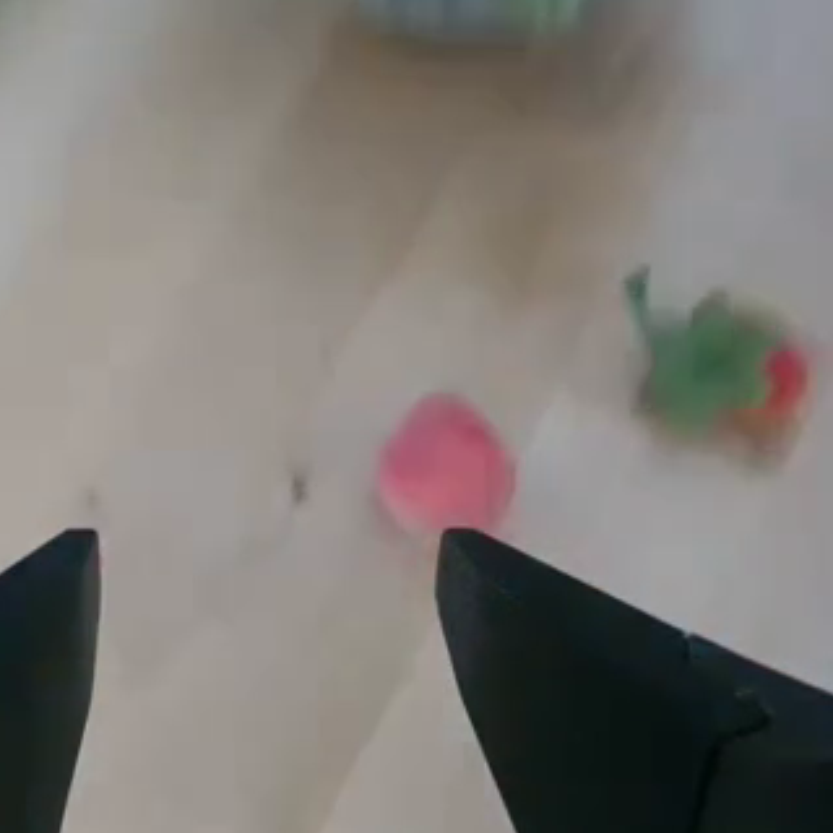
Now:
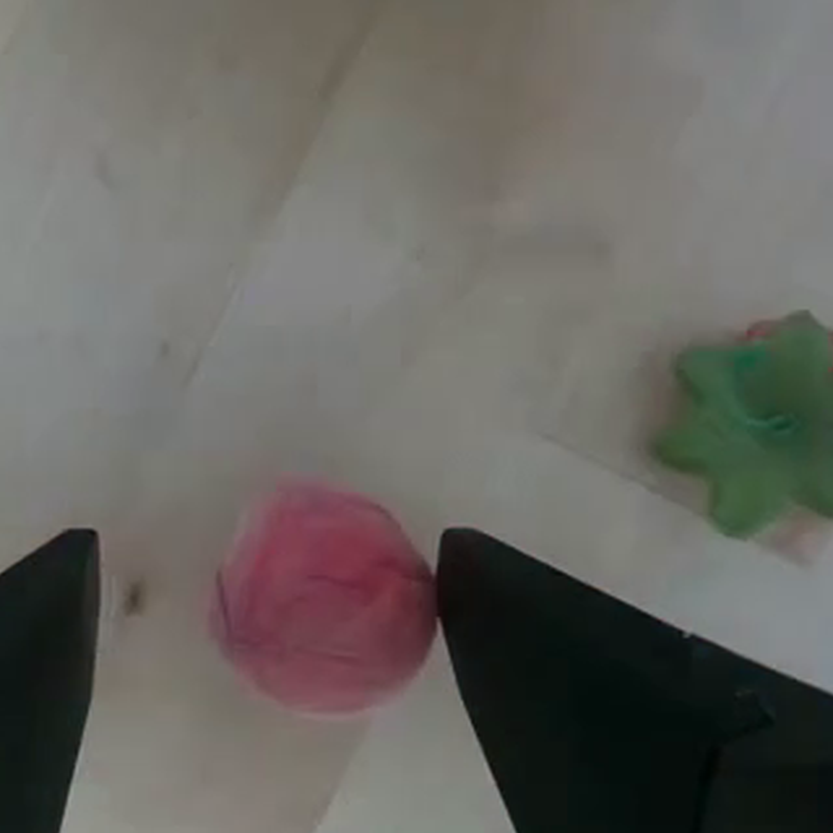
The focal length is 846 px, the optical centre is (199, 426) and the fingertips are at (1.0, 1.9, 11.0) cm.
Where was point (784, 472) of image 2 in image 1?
[715, 395]
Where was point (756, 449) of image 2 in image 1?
[696, 382]
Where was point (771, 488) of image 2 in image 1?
[707, 404]
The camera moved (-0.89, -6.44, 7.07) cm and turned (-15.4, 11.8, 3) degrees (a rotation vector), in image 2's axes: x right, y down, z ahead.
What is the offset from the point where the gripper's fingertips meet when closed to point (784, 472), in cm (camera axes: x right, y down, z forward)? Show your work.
Match in image 1: (715, 395)
Lens distortion: small
Without the rotation = (715, 395) rotated by (15.4, -11.8, -3) degrees = (510, 151)
Disparity in y = 151 − 472 = -321 px
Pixels from centre = 151 − 426 = -275 px
Depth = (focal length × move down − pixels from centre × move ahead) ÷ disparity = (846 × (-6.44) − (-275) × 7.07) ÷ (-321) = (-5448.24 − (-1944.25)) ÷ (-321) = -3503.99 ÷ (-321) = 10.9 cm
Right of the camera = (x − centre x) × depth ÷ focal length = (784 − 199) × 10.9 ÷ 846 = 7.5 cm
Down from the camera = (y − centre y) × depth ÷ focal length = (472 − 426) × 10.9 ÷ 846 = 0.6 cm
From the fingertips = (right, down, depth) − fingertips = (7.5, 0.6, 10.9) − (1.0, 1.9, 11.0) = (6.5, -1.3, -0.1) cm
If I closed now, would that point be between the fingertips? no
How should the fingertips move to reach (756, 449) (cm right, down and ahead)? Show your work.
Match in image 1: (696, 382)
Lens distortion: small
Without the rotation = (696, 382) rotated by (15.4, -11.8, -3) degrees = (494, 139)
Disparity in y = 139 − 449 = -310 px
Pixels from centre = 139 − 426 = -287 px
Depth = (focal length × move down − pixels from centre × move ahead) ÷ disparity = (846 × (-6.44) − (-287) × 7.07) ÷ (-310) = (-5448.24 − (-2029.09)) ÷ (-310) = -3419.15 ÷ (-310) = 11.0 cm
Right of the camera = (x − centre x) × depth ÷ focal length = (756 − 199) × 11.0 ÷ 846 = 7.2 cm
Down from the camera = (y − centre y) × depth ÷ focal length = (449 − 426) × 11.0 ÷ 846 = 0.3 cm
From the fingertips = (right, down, depth) − fingertips = (7.2, 0.3, 11.0) − (1.0, 1.9, 11.0) = (6.2, -1.6, 0.0) cm
If I closed now, would that point be between the fingertips? no
